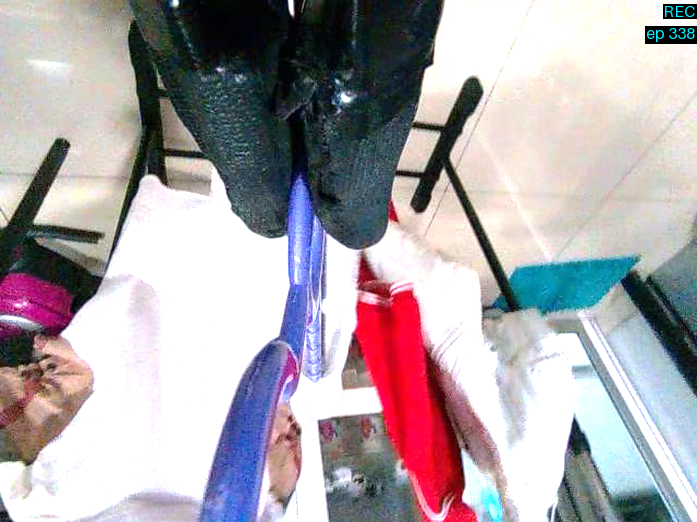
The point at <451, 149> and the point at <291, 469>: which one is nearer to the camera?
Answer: Should be the point at <291, 469>.
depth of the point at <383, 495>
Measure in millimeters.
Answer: Roughly 1024mm from the viewpoint.
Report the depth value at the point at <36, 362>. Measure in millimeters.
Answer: Looks like 443mm.
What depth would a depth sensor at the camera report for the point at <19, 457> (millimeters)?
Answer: About 393mm from the camera.
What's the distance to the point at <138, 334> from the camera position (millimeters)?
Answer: That's 524mm.
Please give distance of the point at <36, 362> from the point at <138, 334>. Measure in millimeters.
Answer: They're about 106mm apart.
